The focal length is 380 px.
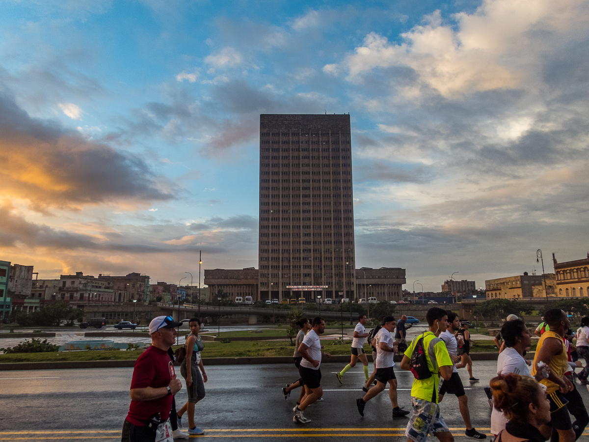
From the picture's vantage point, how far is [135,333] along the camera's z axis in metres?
40.7

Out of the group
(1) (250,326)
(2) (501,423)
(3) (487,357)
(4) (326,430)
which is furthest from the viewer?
(1) (250,326)

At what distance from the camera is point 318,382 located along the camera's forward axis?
24.1 ft

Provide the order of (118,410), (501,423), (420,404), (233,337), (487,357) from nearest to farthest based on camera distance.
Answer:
(501,423), (420,404), (118,410), (487,357), (233,337)

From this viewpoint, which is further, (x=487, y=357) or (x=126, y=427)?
(x=487, y=357)

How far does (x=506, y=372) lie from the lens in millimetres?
4328

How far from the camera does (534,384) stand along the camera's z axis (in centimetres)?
274

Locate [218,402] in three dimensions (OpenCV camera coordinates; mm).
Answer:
(-1750, 4196, 8719)

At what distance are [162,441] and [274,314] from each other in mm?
72587

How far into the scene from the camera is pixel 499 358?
4.54 meters

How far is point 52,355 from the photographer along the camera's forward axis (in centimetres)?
1828

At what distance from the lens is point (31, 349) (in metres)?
20.3

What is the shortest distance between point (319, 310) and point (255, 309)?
13.3m

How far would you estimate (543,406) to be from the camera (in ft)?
8.95

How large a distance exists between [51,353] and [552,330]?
2180cm

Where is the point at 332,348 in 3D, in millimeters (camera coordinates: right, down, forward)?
(1815, 6101, 18031)

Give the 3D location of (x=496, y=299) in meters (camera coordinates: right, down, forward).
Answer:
(33.87, 13.18, 63.22)

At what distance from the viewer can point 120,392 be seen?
10.1m

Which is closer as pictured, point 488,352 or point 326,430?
point 326,430

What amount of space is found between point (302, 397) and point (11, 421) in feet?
19.5

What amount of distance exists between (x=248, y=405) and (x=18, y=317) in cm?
7405

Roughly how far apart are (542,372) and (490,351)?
14.3 metres

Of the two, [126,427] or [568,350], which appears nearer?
[126,427]
